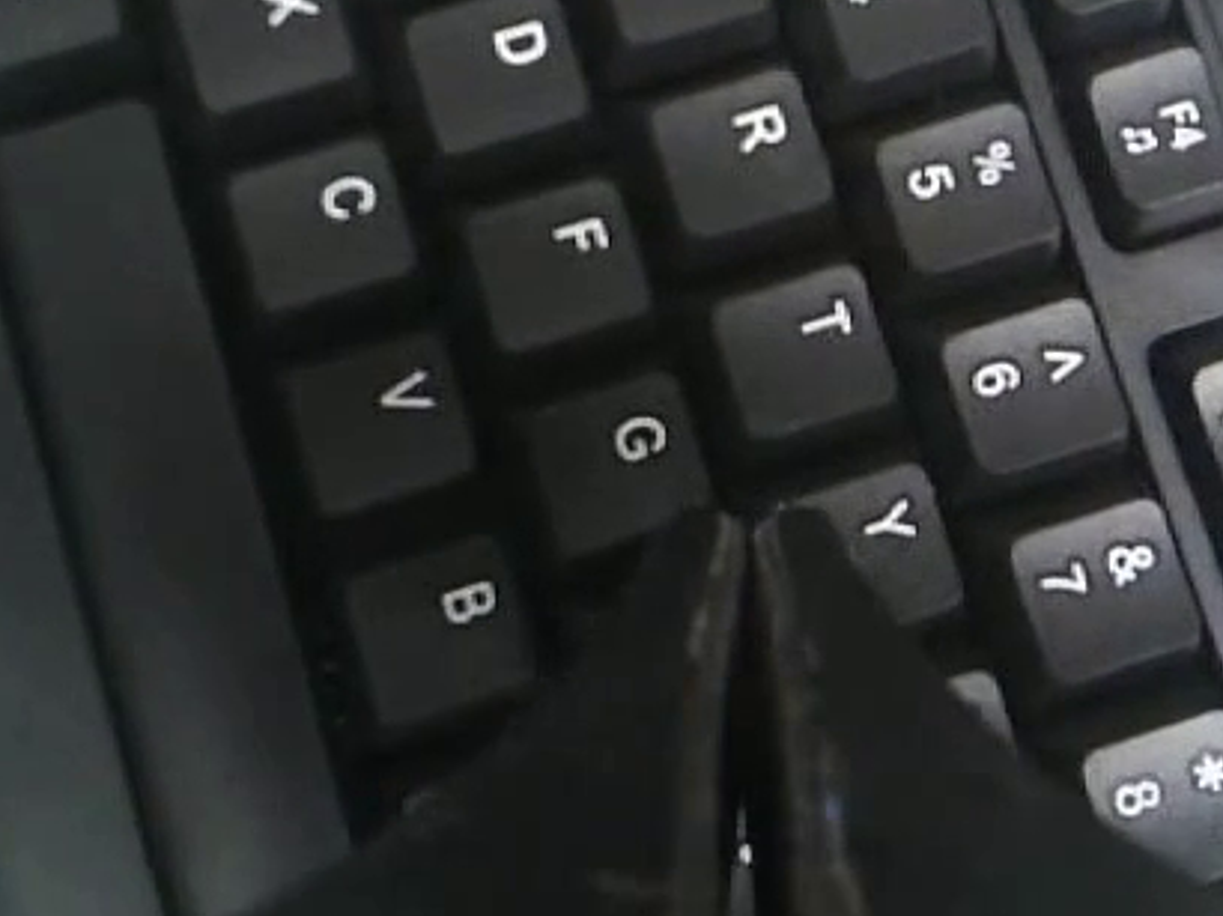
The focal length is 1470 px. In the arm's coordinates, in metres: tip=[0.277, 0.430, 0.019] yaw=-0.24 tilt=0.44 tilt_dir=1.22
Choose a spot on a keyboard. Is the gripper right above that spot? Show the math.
Keyboard: pixel (422, 111)
Where the gripper would land: (738, 673)
Gap right in the picture ≈ -0.030 m
Gap up in the picture ≈ 0.049 m
Picture right, in the arm's axes = (cos(yaw), sin(yaw)) = (cos(-0.24), sin(-0.24)) = (0.971, -0.238)
Picture up, in the arm's axes = (-sin(yaw), cos(yaw)) = (0.238, 0.971)
Move = gap right × picture right + gap up × picture up = -0.030 × (0.971, -0.238) + 0.049 × (0.238, 0.971) = (-0.017, 0.055) m
Target = tip + move = (0.277, 0.430) + (-0.017, 0.055) = (0.260, 0.485) m
Distance to move = √((-0.017)² + 0.055²) = 0.058 m
Lined up (within 0.02 m)? 0.058 ≥ 0.02, so no
